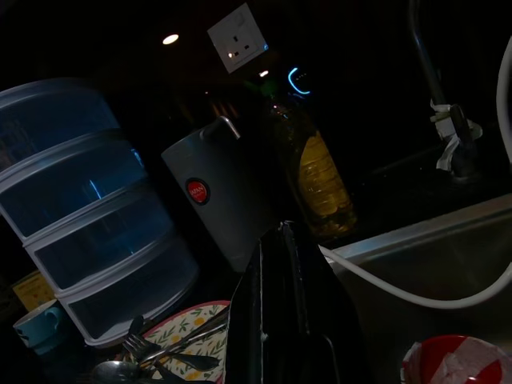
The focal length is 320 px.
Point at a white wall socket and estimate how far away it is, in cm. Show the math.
Location: (237, 38)
Edges: (226, 17), (249, 60)
Size in pixels = sqrt((249 - 226)^2 + (60 - 17)^2) = 49 px
Actual size: about 8.2 cm
Distance = focal length * actual size / size in pixels = 320 * 8.2 / 49 = 53.6 cm
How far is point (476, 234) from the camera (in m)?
0.420
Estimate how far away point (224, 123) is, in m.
0.408
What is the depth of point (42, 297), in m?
0.742
